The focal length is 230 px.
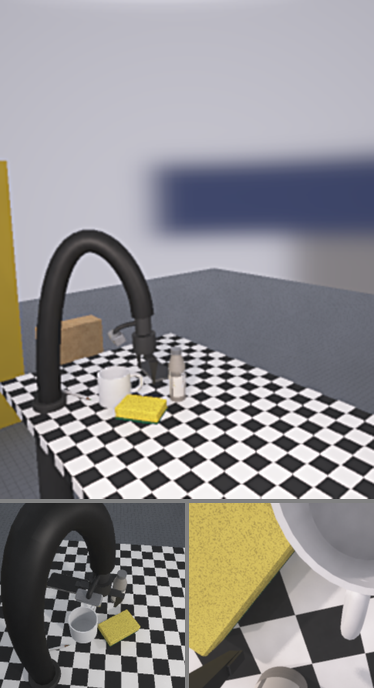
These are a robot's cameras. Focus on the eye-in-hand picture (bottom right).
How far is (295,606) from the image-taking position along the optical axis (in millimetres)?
186

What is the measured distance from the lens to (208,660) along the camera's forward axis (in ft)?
0.732

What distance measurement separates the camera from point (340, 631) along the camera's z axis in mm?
182

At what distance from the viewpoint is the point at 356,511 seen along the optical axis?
150mm

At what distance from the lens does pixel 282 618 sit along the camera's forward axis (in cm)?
19.2

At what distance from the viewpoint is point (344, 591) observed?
17.2 centimetres

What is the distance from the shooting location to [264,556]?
0.148 m

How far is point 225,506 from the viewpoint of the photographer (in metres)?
0.146
